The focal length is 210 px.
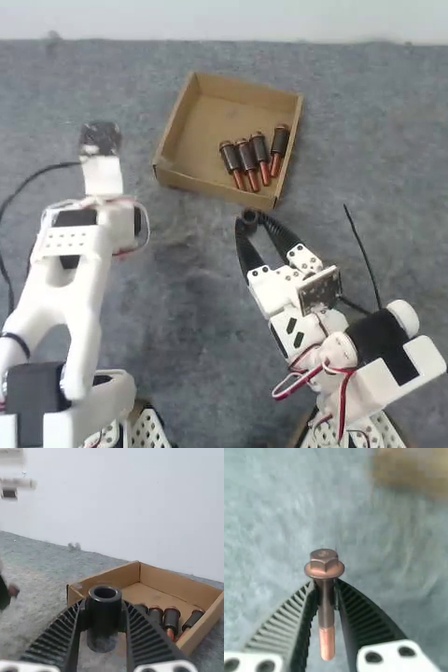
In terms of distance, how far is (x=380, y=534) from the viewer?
0.498ft

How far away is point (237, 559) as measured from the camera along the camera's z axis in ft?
0.509

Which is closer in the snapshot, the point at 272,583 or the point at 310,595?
the point at 310,595

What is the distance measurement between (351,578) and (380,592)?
24 millimetres

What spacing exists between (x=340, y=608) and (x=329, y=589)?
0.047ft

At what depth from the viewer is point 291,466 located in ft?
0.451

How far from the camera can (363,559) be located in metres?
0.156

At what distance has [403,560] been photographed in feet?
0.512

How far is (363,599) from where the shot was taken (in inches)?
4.08

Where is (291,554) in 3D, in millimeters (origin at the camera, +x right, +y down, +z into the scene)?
(-32, -4, 154)

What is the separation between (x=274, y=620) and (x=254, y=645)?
1.4 cm

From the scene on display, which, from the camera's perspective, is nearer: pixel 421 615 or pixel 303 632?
pixel 303 632

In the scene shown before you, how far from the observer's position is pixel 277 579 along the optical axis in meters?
0.158

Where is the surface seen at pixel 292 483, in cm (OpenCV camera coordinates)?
(-2.8, -5.0, 14.0)

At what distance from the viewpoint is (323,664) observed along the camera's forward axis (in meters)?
0.161

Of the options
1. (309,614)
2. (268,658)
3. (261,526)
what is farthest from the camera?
(261,526)

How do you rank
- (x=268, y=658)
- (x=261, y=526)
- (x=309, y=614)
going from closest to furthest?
1. (x=268, y=658)
2. (x=309, y=614)
3. (x=261, y=526)

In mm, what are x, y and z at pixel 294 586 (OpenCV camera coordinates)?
(-31, 19, 159)

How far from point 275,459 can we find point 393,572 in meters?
0.112

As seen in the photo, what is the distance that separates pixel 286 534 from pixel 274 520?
0.013m

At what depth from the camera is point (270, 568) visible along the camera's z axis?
157mm

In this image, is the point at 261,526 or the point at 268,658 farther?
the point at 261,526
